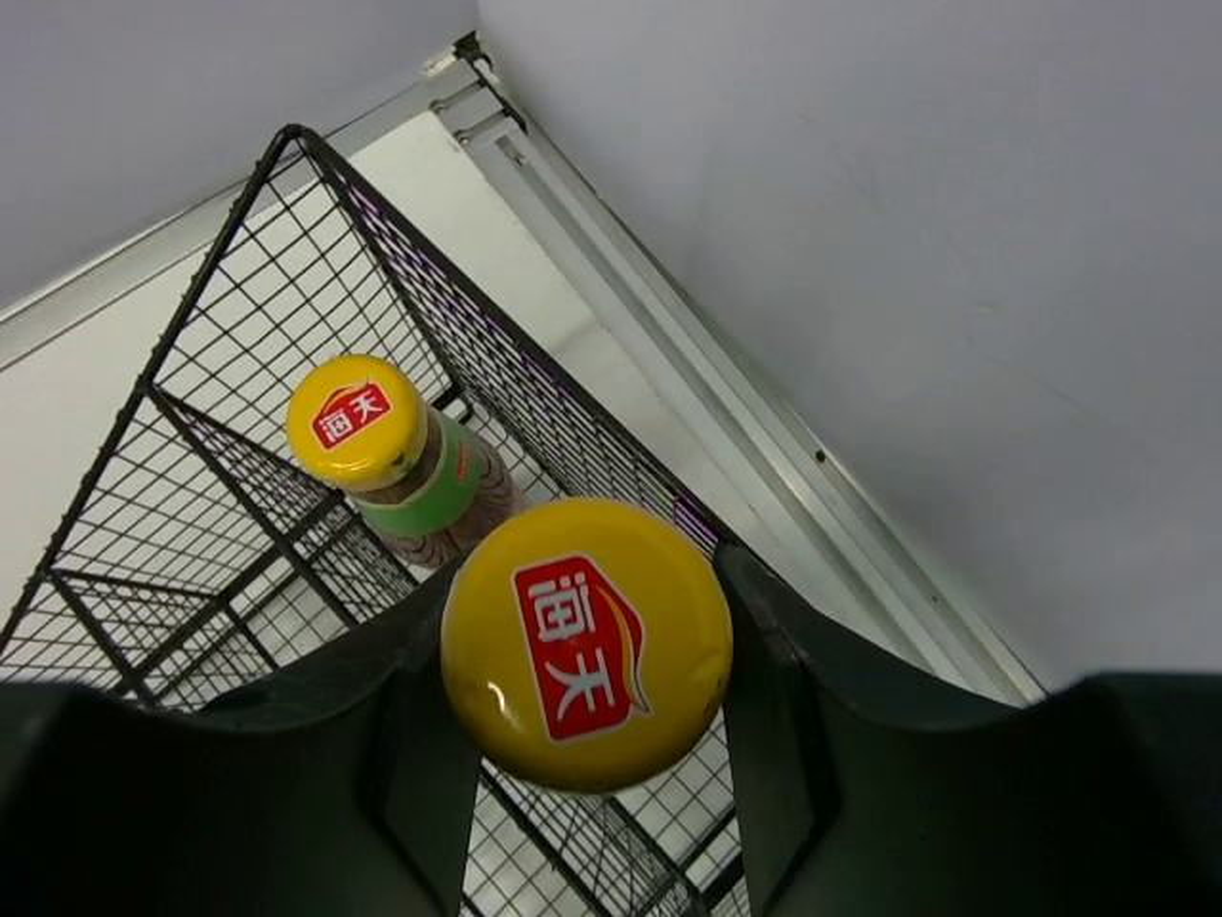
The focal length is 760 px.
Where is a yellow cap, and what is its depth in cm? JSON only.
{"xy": [587, 644], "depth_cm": 8.3}
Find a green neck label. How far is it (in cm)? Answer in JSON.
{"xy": [438, 490], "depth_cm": 20.8}
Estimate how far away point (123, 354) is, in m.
0.434
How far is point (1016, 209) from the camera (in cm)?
22.2
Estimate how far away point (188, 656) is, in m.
0.382
